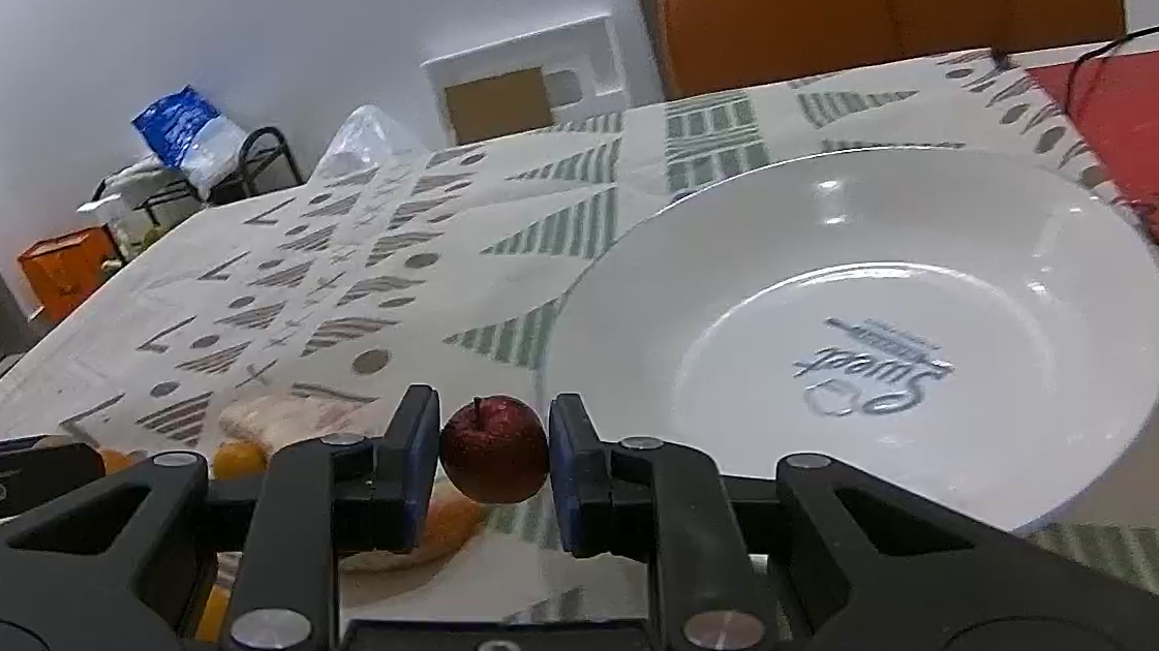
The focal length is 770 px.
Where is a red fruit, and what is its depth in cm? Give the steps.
Pixel: (491, 446)
Edges: (494, 396), (494, 502)
Size in pixels = 502 - 396 = 106 px
Actual size ~ 1.8 cm
Depth = focal length * actual size / size in pixels = 770 * 1.8 / 106 = 13.1 cm
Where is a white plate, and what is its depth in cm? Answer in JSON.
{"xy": [956, 326], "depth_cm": 23.2}
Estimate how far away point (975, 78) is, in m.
0.395
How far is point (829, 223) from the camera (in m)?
0.288
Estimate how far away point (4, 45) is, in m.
2.110
